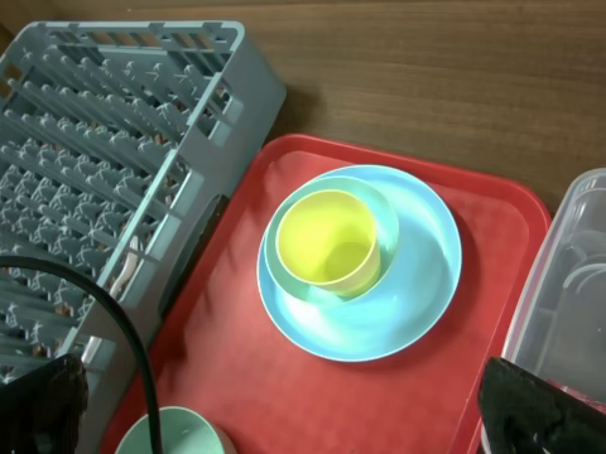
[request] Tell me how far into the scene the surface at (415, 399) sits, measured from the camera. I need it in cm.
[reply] Roughly 32.6 centimetres
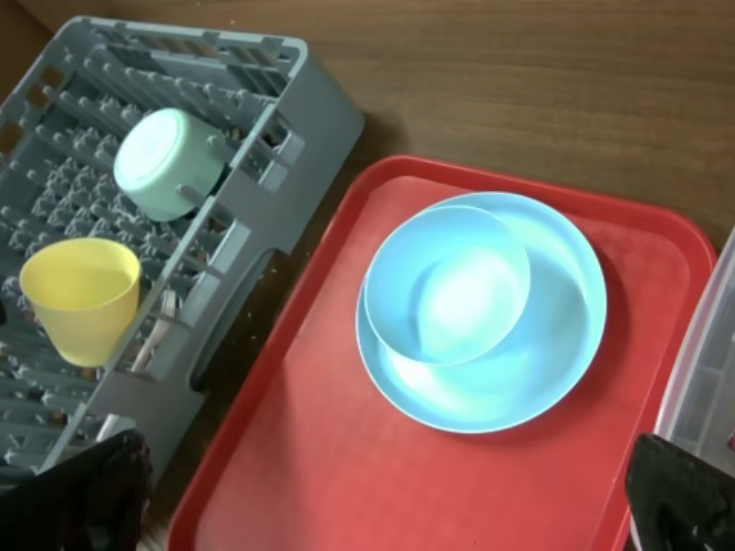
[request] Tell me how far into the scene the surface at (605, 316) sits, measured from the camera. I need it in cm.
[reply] Roughly 31.9 centimetres
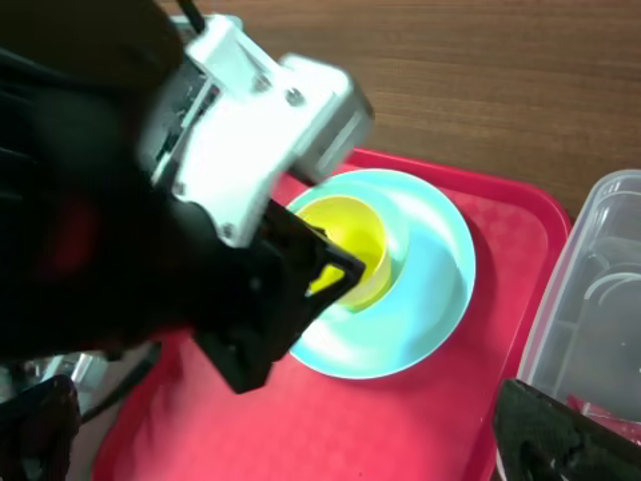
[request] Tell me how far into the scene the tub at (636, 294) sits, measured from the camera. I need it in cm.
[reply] Roughly 31.1 centimetres
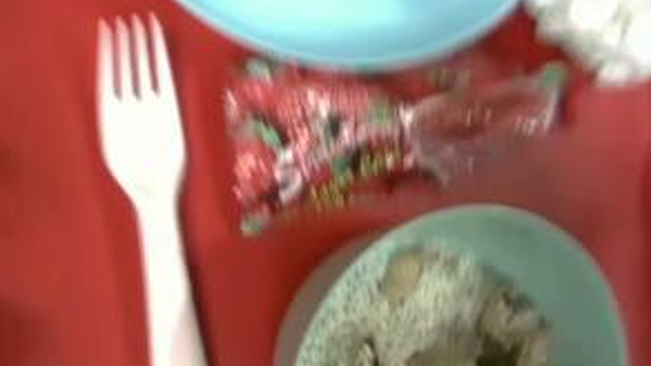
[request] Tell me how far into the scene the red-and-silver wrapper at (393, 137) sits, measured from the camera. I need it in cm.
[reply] Roughly 25.6 centimetres
